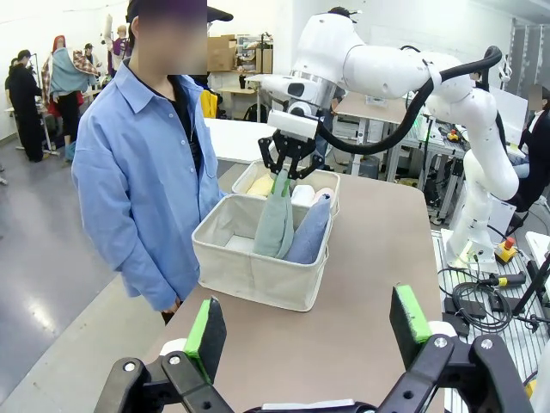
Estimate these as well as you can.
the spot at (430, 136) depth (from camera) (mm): 2481
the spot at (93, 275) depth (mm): 1905
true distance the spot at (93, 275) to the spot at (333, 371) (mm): 1949
